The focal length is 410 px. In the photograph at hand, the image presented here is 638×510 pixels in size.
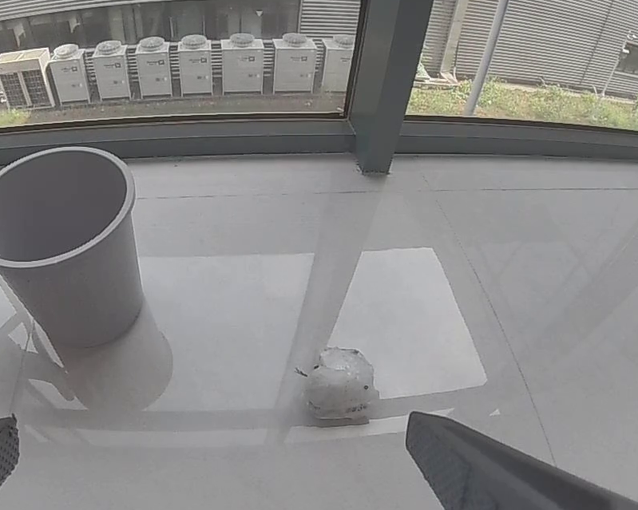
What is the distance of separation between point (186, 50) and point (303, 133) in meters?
0.231

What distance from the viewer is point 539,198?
71.3 centimetres

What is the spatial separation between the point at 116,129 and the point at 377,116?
1.368 ft

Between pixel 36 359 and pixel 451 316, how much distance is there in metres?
0.478

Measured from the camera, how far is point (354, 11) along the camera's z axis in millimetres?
574

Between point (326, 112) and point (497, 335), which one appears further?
point (326, 112)

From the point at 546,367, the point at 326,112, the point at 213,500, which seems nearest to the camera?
the point at 213,500

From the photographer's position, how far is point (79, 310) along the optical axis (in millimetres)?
332

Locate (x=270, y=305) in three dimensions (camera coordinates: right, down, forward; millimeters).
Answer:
(-55, 58, 477)

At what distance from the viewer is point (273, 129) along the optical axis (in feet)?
2.165

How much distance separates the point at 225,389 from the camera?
0.399 metres

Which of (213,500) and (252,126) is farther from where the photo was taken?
(252,126)

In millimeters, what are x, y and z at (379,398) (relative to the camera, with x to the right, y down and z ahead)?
(65, 146, 426)

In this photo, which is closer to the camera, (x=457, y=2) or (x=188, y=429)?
(x=188, y=429)

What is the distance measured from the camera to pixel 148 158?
626 millimetres

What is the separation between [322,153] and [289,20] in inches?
8.85

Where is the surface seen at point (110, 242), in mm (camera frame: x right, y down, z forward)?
(-169, -9, 310)

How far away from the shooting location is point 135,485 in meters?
0.318

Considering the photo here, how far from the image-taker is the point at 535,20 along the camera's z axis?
2.294ft

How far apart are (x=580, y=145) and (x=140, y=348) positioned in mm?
918

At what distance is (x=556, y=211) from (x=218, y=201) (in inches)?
22.32

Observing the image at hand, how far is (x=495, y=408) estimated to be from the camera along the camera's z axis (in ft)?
1.440

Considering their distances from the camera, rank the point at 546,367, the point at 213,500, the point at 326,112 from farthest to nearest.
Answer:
the point at 326,112 > the point at 546,367 > the point at 213,500
